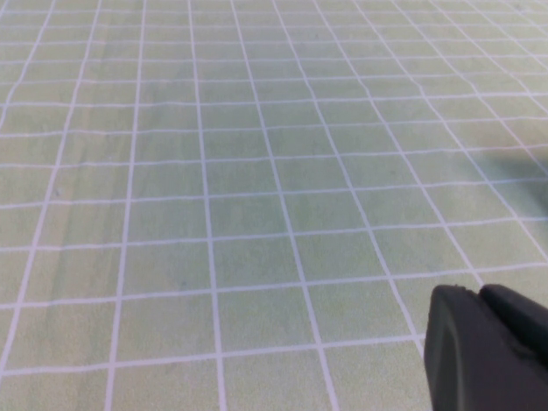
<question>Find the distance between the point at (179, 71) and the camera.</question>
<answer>18.8 inches</answer>
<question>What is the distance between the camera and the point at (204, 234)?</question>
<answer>12.4 inches</answer>
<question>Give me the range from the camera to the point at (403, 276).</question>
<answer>11.6 inches</answer>
